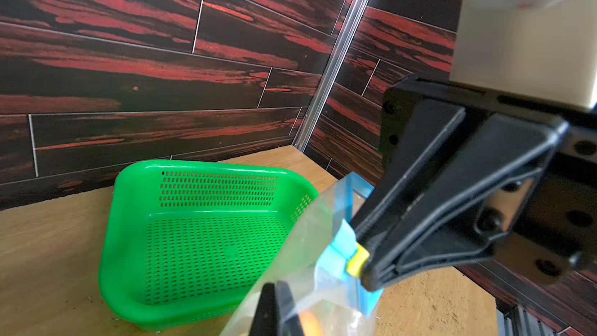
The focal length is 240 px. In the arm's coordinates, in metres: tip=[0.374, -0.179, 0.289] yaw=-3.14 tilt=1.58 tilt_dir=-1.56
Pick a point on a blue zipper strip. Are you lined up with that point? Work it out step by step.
Blue zipper strip: pixel (342, 240)
Going straight down, the gripper lands: below the image
Gap right in the image: about 0.021 m
Gap up in the image: about 0.008 m
Image right, in the arm's axes = (cos(yaw), sin(yaw)) = (cos(-3.14), sin(-3.14)) = (-1.000, -0.002)
Image up, in the arm's axes = (-sin(yaw), cos(yaw)) = (0.002, -1.000)
Move = gap right * image right + gap up * image up = 0.021 * (-1.000, -0.002) + 0.008 * (0.002, -1.000) = (-0.021, -0.008) m
Target = tip + move = (0.374, -0.179) + (-0.021, -0.008) = (0.353, -0.187) m
Length of the move = sqrt((-0.021)^2 + (-0.008)^2) = 0.022 m
Lined up (within 0.02 m)? 0.022 >= 0.02, so no
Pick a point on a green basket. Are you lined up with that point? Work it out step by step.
Green basket: pixel (111, 274)
Going straight down, the gripper lands: below the image
Gap right in the image: about -0.121 m
Gap up in the image: about 0.114 m
Image right, in the arm's axes = (cos(yaw), sin(yaw)) = (cos(-3.14), sin(-3.14)) = (-1.000, -0.002)
Image up, in the arm's axes = (-sin(yaw), cos(yaw)) = (0.002, -1.000)
Move = gap right * image right + gap up * image up = -0.121 * (-1.000, -0.002) + 0.114 * (0.002, -1.000) = (0.121, -0.114) m
Target = tip + move = (0.374, -0.179) + (0.121, -0.114) = (0.495, -0.293) m
Length of the move = sqrt(0.121^2 + (-0.114)^2) = 0.166 m
Lined up (within 0.02 m)? 0.166 >= 0.02, so no
